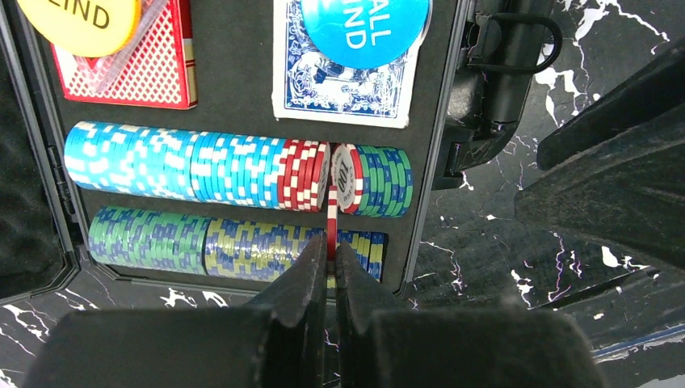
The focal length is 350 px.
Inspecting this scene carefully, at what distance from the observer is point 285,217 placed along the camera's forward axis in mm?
202

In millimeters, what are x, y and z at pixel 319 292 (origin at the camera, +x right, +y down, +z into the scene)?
(-4, 23, 87)

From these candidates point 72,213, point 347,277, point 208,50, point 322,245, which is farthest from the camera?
point 72,213

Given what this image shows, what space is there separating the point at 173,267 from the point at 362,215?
0.377 ft

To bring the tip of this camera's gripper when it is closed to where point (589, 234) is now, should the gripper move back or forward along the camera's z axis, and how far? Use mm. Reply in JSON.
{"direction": "back", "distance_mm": 44}

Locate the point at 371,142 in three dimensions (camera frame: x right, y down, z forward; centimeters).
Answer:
(1.8, -2.8, 18.0)

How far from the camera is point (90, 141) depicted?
17.6 cm

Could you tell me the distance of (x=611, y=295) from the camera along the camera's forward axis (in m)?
0.276

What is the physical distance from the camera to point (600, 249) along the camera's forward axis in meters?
0.257

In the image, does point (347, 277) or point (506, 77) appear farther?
point (506, 77)

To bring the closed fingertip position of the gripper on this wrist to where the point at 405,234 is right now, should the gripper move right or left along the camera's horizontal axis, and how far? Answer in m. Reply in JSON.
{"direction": "right", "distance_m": 0.042}

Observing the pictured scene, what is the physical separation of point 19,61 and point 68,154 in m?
0.050

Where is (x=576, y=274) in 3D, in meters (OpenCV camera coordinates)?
(0.186, 0.060, 0.268)

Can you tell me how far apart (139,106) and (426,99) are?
14.7 centimetres

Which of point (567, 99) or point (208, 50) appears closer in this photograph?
point (208, 50)

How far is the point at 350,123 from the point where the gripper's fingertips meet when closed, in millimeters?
58

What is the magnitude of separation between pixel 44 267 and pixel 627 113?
31.5 cm

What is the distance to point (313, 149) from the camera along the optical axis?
0.178m

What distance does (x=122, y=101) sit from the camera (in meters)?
0.171

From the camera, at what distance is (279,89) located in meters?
0.165

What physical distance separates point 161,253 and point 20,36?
0.127 meters

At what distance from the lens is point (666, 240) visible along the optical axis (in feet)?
0.302

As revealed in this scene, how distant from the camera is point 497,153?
0.697 feet

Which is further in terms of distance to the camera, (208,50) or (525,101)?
(525,101)

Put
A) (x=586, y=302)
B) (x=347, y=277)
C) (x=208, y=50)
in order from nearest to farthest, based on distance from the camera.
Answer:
(x=347, y=277) → (x=208, y=50) → (x=586, y=302)

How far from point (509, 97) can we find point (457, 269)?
13.7 centimetres

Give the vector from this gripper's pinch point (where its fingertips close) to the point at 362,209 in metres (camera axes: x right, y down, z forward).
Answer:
(0.016, -0.011, 0.034)
